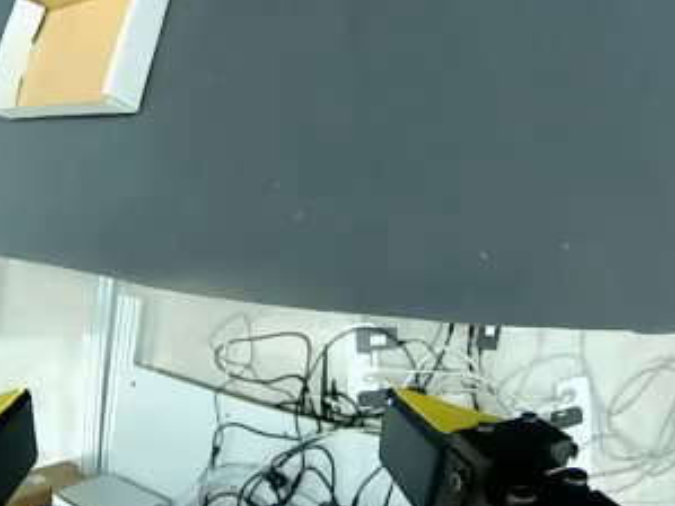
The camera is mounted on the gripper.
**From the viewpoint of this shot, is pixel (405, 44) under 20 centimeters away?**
no

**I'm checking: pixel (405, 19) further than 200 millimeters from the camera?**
yes

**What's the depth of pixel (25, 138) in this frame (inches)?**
16.0 inches

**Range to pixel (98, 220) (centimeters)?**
36.7 centimeters

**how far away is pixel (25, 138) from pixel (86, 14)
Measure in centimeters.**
14.9 centimeters

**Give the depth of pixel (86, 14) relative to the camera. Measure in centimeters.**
40.1 centimeters

